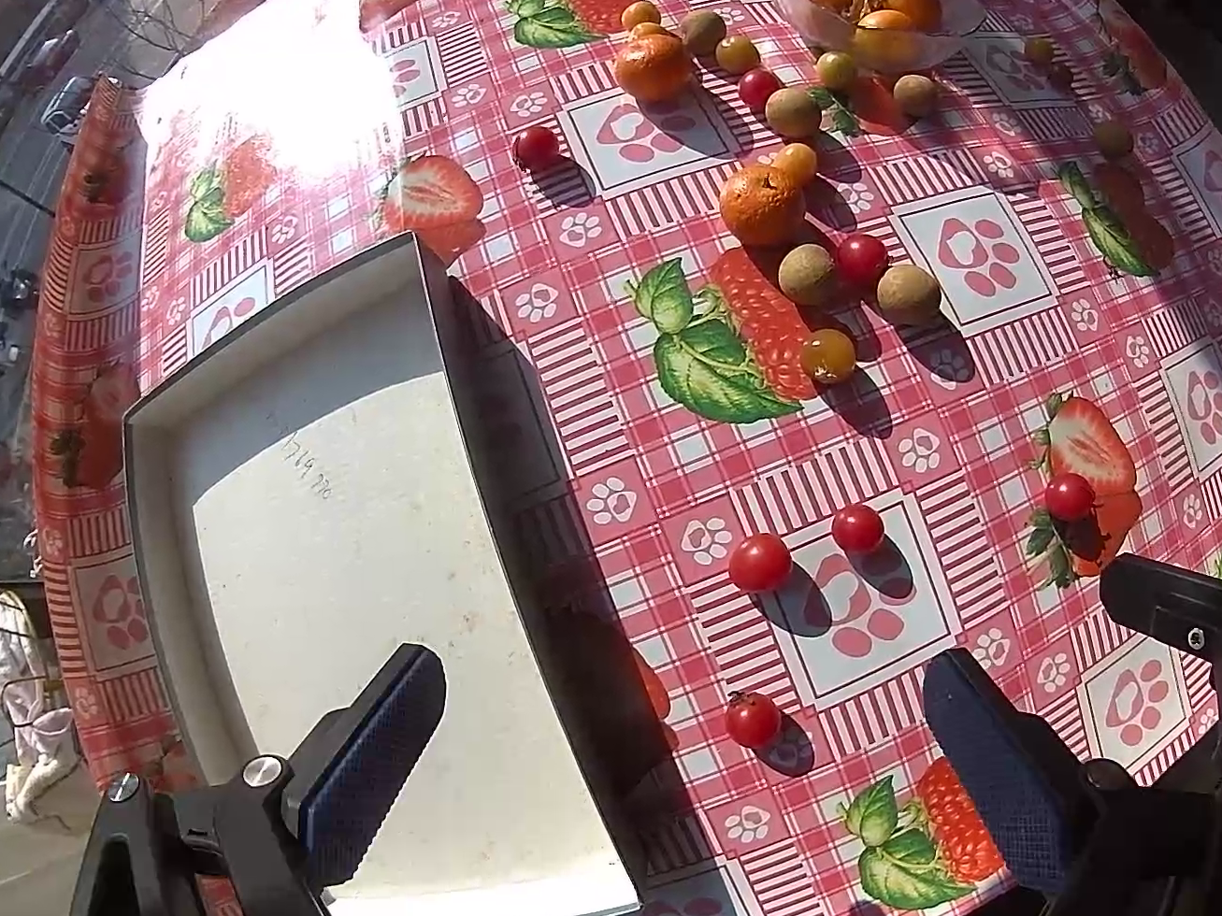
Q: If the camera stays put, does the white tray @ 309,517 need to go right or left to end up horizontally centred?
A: right
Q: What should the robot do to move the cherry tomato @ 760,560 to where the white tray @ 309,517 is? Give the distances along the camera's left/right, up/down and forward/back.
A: 20.0 cm left; 1.3 cm up; 1.6 cm forward
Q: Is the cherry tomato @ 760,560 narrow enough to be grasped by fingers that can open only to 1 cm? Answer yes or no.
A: no
